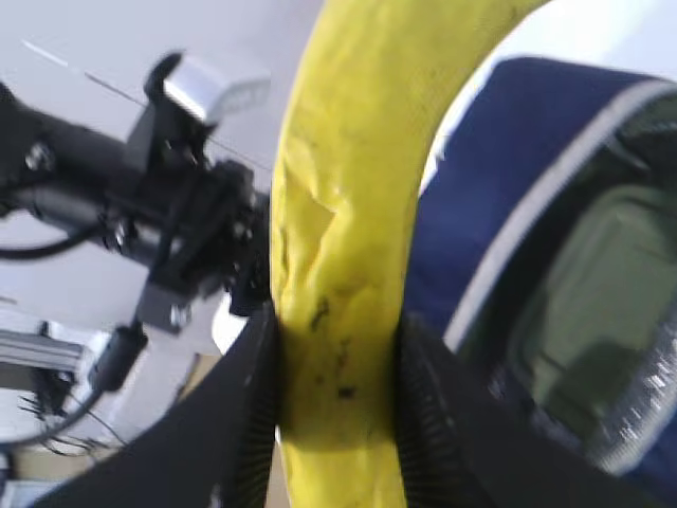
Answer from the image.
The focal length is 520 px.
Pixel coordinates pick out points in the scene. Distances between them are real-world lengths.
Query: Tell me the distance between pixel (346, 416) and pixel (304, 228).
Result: 37 mm.
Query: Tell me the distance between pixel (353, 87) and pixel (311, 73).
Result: 8 mm.
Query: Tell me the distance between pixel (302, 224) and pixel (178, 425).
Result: 40 mm.
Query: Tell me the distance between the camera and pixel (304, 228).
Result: 97 mm.
